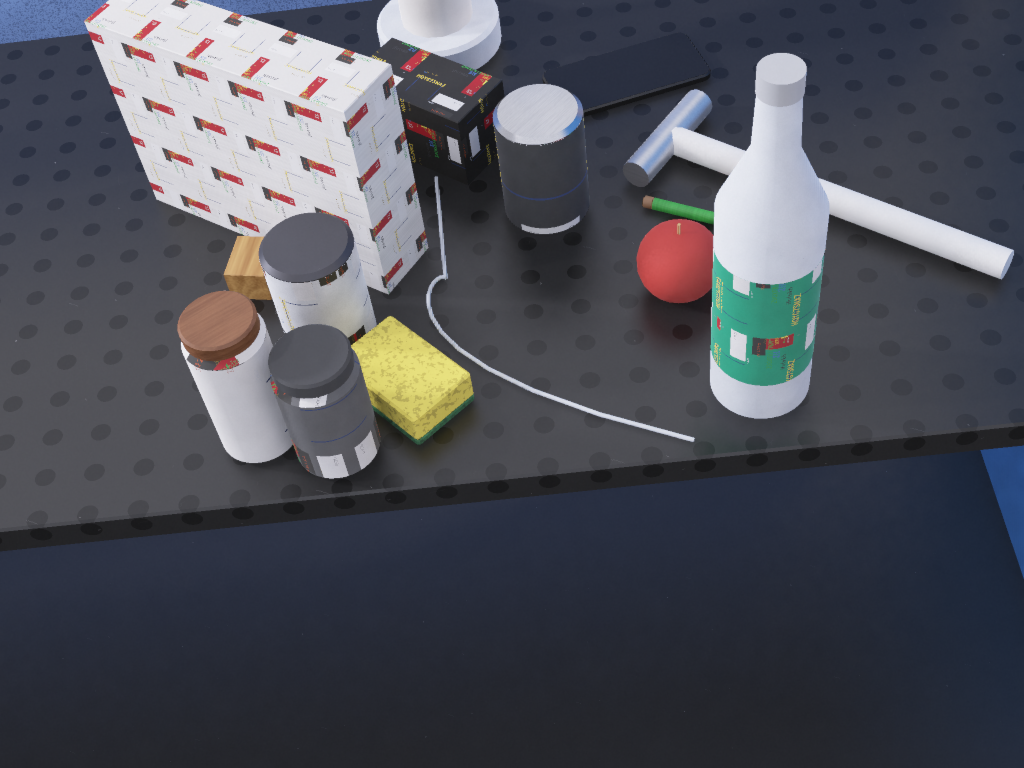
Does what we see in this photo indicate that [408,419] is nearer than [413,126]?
Yes

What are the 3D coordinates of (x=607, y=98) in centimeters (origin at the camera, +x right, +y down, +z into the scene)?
(8.9, -26.5, 127.8)

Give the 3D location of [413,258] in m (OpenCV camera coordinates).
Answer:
(-0.084, -0.107, 1.174)

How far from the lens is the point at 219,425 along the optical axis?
1029 millimetres

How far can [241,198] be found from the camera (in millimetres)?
1177

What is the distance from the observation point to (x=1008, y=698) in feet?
5.21

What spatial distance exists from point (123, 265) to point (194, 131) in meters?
0.15

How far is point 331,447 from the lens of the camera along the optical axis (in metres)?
1.01

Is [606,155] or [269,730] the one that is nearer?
[606,155]

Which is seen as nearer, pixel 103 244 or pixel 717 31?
pixel 103 244

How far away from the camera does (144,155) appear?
3.985 ft

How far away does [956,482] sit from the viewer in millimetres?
1776

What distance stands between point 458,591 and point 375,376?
73.4 centimetres

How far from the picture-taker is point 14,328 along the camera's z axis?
1178mm

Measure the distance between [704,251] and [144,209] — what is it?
1.704 feet

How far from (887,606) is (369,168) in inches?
37.06

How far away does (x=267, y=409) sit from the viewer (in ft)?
3.34
